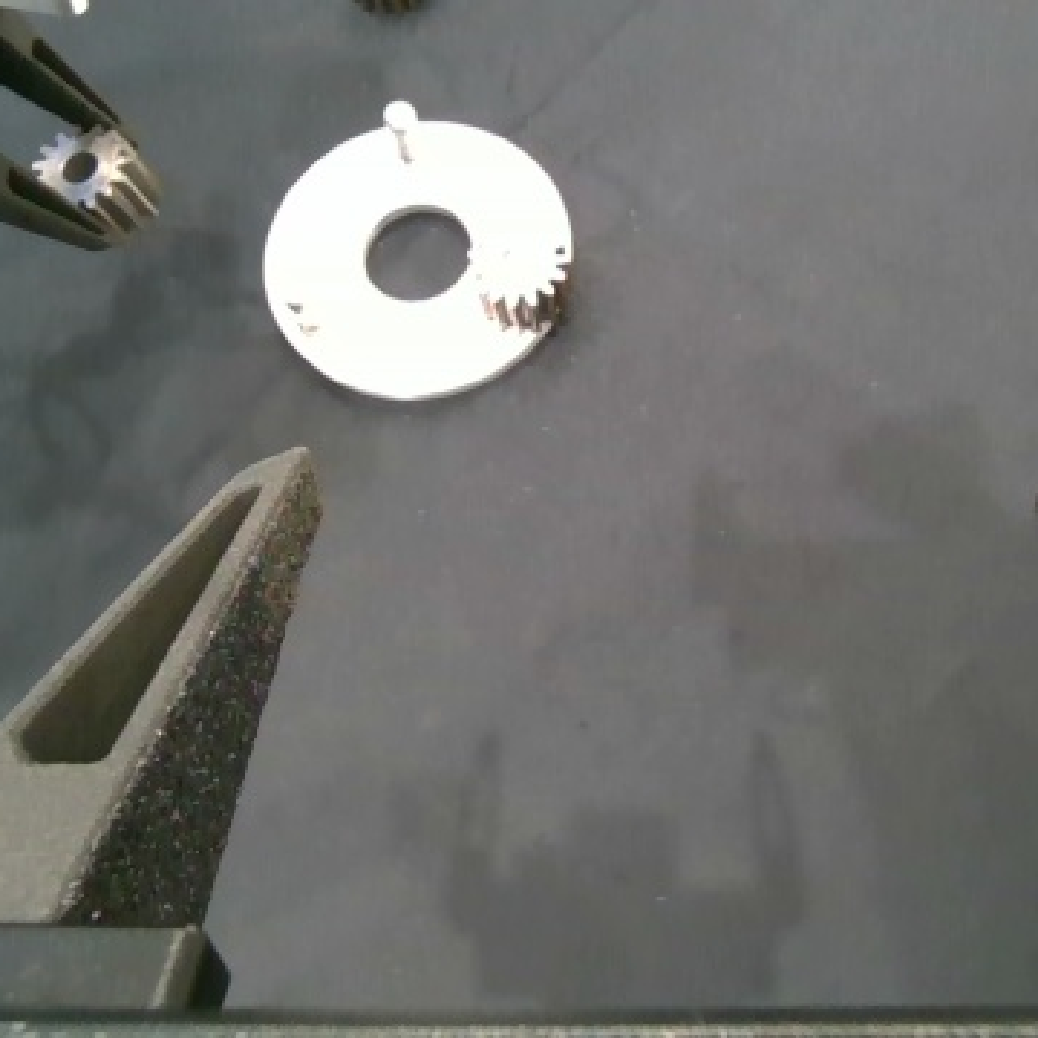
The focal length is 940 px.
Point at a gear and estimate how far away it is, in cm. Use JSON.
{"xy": [90, 168], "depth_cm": 37.0}
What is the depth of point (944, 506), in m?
0.384
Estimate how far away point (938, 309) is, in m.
0.408
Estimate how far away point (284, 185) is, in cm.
44.5
